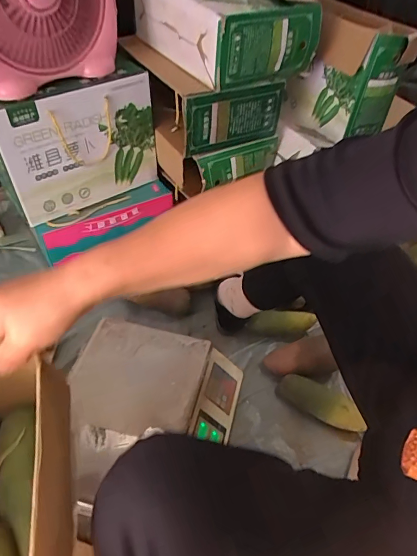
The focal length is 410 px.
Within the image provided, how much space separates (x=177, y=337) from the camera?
0.81 meters

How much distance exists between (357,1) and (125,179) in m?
0.76

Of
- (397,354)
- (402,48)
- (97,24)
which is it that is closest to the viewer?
(397,354)

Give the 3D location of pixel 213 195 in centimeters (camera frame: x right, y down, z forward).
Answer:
(0.5, -6.9, 34.9)

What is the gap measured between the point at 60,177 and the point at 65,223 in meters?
0.11

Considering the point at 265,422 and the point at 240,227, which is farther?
the point at 265,422

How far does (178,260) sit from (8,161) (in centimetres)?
69.0

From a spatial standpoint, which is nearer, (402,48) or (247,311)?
(247,311)

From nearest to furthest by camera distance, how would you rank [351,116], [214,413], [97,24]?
[214,413] → [97,24] → [351,116]

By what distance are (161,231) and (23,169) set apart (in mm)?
682

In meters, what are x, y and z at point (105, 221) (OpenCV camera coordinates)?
(-0.248, -0.134, 1.014)

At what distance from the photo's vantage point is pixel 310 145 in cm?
113.0

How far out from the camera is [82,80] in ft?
2.97

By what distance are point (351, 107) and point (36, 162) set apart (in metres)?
0.76

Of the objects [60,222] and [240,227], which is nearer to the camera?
[240,227]

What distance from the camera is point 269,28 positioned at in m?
0.85

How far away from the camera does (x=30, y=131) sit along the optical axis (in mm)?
856

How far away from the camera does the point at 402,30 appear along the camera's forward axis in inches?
36.54

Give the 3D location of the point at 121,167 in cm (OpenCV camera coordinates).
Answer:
(-21.1, -26.7, 102.8)

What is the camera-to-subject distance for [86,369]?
75.2 cm

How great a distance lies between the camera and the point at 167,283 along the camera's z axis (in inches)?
14.15

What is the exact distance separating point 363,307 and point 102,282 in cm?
55.3

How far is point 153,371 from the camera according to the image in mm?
758
